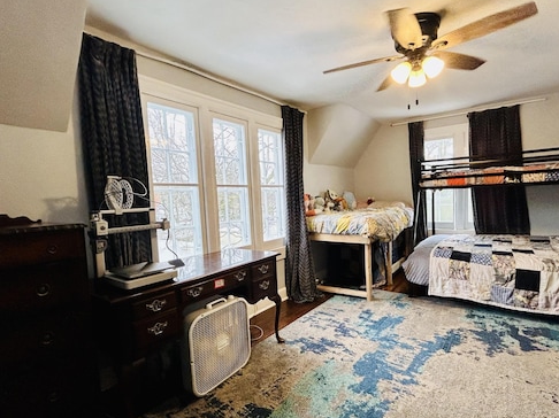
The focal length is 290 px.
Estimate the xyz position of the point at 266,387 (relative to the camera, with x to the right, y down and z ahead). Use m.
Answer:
(-0.08, 1.12, 1.76)

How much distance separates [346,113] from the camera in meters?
3.78

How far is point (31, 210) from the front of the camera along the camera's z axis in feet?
5.42

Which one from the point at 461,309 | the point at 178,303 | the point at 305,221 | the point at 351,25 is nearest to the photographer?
the point at 178,303

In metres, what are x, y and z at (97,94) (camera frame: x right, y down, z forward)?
(-1.09, -0.69, 1.83)

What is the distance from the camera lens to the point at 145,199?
6.62 ft

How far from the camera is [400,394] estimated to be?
161cm

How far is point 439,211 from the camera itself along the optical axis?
4.40 meters

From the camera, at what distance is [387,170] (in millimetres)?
4828

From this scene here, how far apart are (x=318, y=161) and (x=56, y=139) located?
301cm

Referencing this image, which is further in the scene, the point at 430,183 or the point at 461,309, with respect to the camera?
the point at 430,183

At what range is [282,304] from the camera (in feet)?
10.4

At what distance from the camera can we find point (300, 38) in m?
2.07

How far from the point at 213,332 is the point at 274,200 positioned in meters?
1.89

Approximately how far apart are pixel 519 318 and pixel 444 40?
95.7 inches

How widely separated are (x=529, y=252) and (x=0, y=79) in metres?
3.98

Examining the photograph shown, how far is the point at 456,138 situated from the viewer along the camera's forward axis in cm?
421

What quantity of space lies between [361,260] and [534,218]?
2.45 m

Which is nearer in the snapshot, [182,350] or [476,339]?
[182,350]

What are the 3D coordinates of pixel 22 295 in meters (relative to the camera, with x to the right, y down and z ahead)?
(-1.03, 0.35, 1.20)

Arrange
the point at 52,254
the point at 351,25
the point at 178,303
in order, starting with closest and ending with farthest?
the point at 52,254 → the point at 178,303 → the point at 351,25

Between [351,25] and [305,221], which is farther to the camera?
[305,221]

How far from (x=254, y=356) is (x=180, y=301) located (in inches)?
33.8
